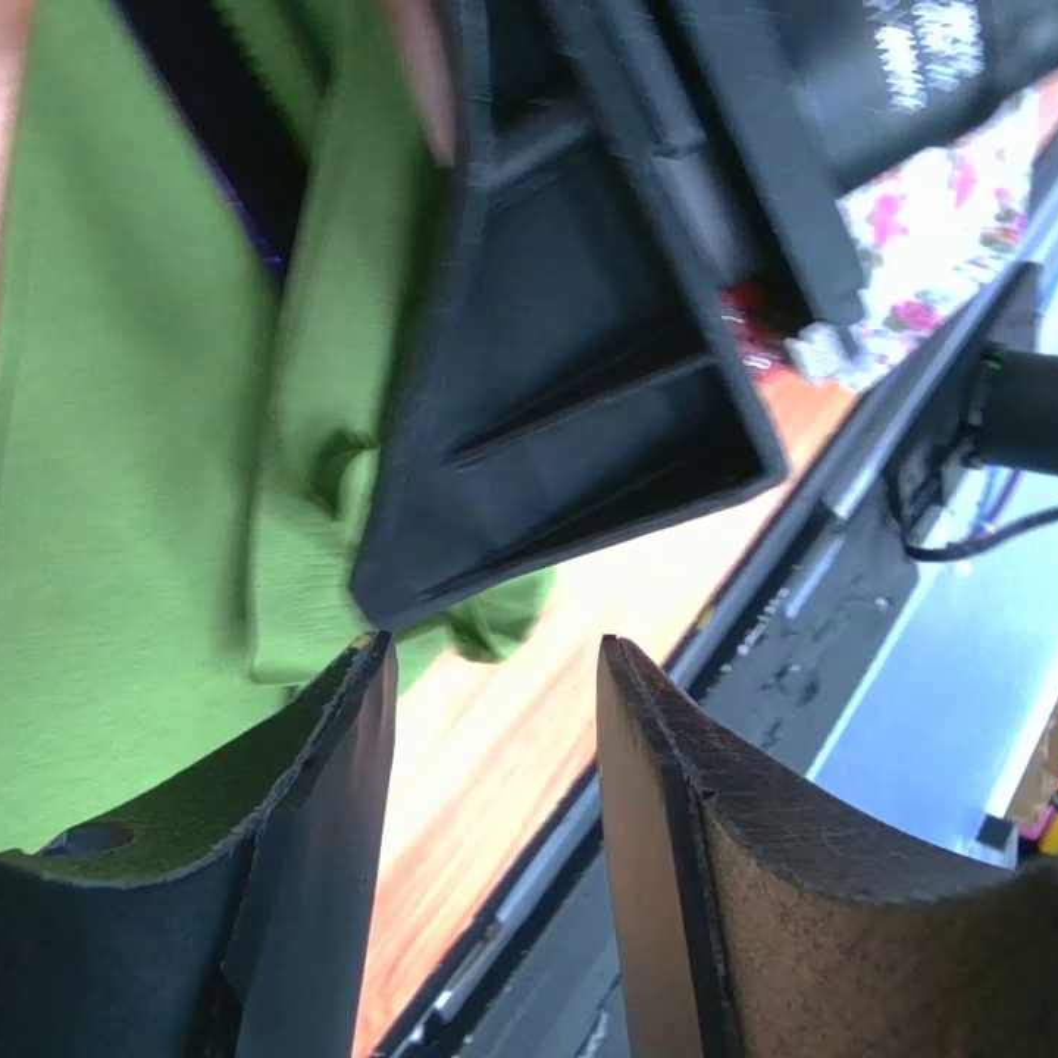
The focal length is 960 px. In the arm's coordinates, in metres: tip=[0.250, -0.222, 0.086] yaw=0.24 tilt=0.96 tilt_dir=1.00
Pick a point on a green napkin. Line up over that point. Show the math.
Green napkin: pixel (182, 398)
Spot straight below the gripper: (224, 553)
Offset right in the image ≈ -0.007 m
Offset up in the image ≈ 0.034 m
Image right, in the arm's axes = (cos(yaw), sin(yaw)) = (cos(0.24), sin(0.24)) = (0.971, 0.238)
Image up, in the arm's axes = (-sin(yaw), cos(yaw)) = (-0.238, 0.971)
Move = offset right * image right + offset up * image up = -0.007 * (0.971, 0.238) + 0.034 * (-0.238, 0.971) = (-0.015, 0.031) m
Target = tip + move = (0.250, -0.222) + (-0.015, 0.031) = (0.235, -0.191) m
Distance to move = sqrt((-0.015)^2 + 0.031^2) = 0.034 m
Lined up to begin with (within 0.02 m)? 0.034 >= 0.02, so no
